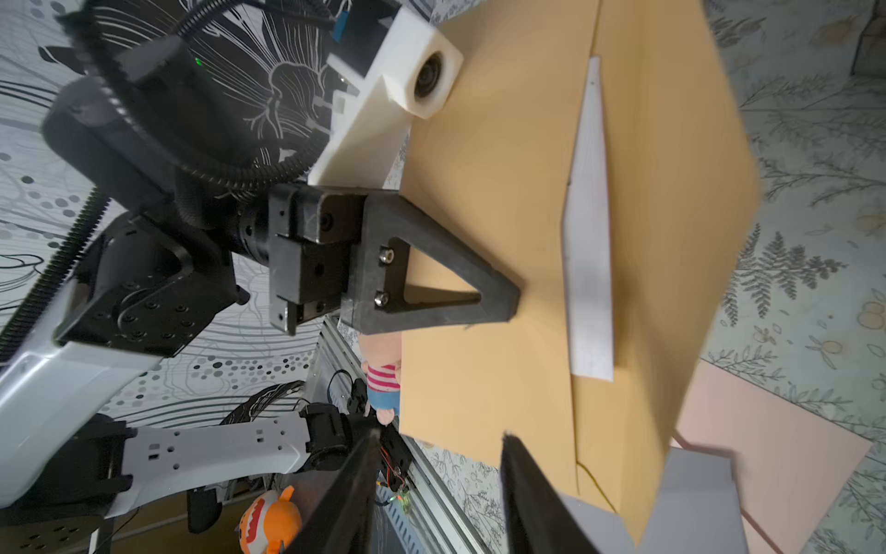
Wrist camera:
With only the camera's flash as light, would the pink envelope at (768, 432) receive less flash light than the tan envelope at (485, 144)?
Yes.
If the gripper is at the image centre, which way, left or right, must it move in the image to reach the pink envelope at (768, 432)?
Right.
If the arm picks up the tan envelope at (485, 144) and sets it down on the grey envelope at (690, 508), is its sideways motion in the image leftward?
No.
From the camera's view, the tan envelope at (485, 144) is not on which side of the pink envelope at (768, 432): right or left?
Right.
Would moving the gripper right in the camera's view bring it closer to the grey envelope at (690, 508)?
Yes.
